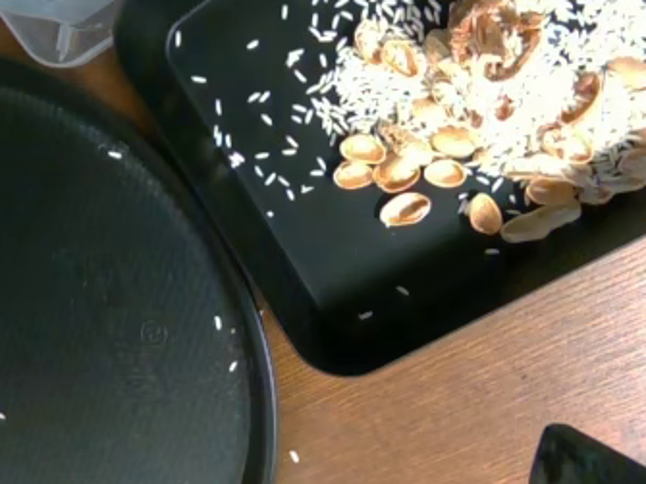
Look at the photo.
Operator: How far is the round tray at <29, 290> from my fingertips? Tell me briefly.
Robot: About 260 mm from the round tray at <29, 290>.
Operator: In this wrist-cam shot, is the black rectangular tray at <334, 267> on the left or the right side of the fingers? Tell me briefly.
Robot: Right, as far as I can tell.
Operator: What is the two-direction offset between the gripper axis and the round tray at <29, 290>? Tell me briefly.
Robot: Shift 108 mm left and 98 mm down.
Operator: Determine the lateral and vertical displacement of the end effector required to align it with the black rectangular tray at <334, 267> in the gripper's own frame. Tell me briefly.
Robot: You'd move 47 mm right and 70 mm down.
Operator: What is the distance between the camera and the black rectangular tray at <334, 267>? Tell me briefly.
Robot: It's roughly 296 mm from the lens.
